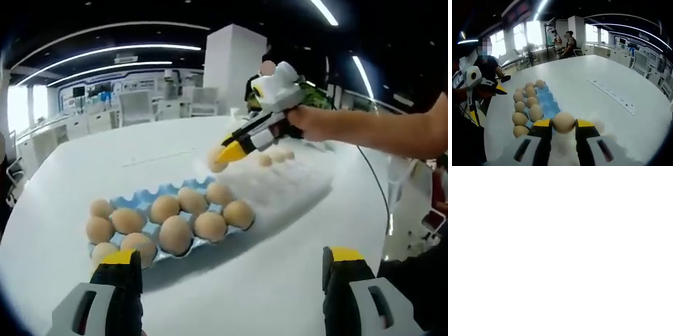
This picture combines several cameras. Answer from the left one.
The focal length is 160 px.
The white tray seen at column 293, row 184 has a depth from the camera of 13 inches.
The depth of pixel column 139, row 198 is 9 inches.
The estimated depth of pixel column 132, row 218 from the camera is 7 inches.
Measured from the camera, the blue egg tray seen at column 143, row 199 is 9 inches away.
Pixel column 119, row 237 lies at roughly 6 inches from the camera.
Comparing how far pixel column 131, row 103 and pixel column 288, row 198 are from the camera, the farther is pixel column 131, row 103.
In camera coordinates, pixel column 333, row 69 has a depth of 57 inches.
